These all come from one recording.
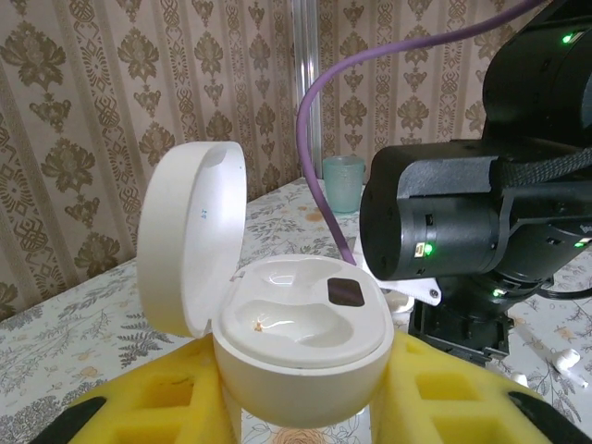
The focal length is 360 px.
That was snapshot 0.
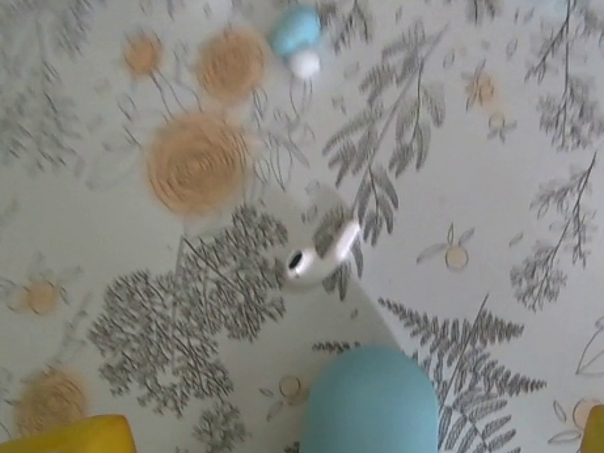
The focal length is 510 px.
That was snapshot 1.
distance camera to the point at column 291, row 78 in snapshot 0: 85.3 centimetres
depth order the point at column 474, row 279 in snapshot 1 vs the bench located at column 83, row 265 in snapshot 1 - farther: the bench located at column 83, row 265 in snapshot 1
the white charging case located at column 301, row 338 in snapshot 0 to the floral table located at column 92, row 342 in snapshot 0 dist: 40.5 centimetres
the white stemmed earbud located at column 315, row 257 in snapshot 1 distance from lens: 17.8 centimetres
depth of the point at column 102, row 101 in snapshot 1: 21.7 centimetres
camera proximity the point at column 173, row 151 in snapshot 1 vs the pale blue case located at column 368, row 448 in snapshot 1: the pale blue case located at column 368, row 448 in snapshot 1
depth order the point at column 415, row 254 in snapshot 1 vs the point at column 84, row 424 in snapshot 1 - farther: the point at column 415, row 254 in snapshot 1
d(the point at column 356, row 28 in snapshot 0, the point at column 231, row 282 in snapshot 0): 82.9 centimetres
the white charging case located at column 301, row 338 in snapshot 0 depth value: 7.1 centimetres
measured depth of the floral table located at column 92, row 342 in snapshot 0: 39.0 centimetres
